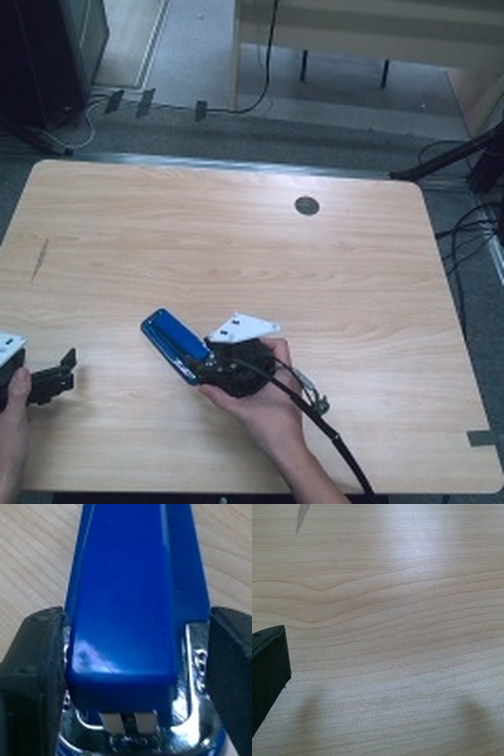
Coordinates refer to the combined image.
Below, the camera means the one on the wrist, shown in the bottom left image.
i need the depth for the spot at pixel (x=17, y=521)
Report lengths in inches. ~7.8 inches
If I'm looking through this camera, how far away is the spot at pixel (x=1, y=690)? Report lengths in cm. ~7.1 centimeters
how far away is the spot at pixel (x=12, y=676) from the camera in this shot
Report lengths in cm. ~7.1 centimeters
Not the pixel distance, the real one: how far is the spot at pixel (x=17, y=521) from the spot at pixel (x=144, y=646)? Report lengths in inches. ~5.3 inches
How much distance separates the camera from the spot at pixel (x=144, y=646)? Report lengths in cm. ~9.2 centimeters
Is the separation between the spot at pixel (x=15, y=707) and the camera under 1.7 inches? No
